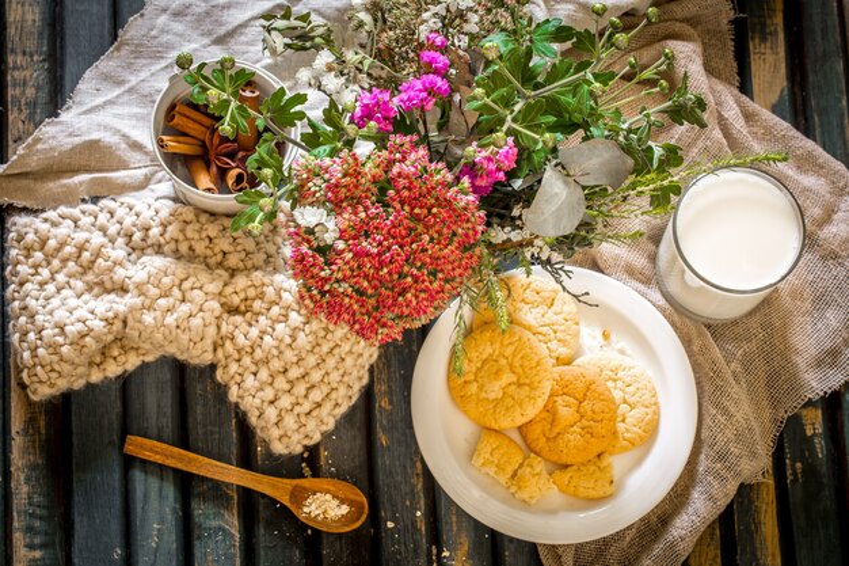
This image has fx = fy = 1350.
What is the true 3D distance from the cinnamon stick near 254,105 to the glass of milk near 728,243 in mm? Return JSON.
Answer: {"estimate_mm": 336}
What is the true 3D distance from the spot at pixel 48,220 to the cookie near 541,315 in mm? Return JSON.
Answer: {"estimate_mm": 342}
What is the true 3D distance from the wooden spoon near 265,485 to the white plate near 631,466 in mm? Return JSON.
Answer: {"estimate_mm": 254}
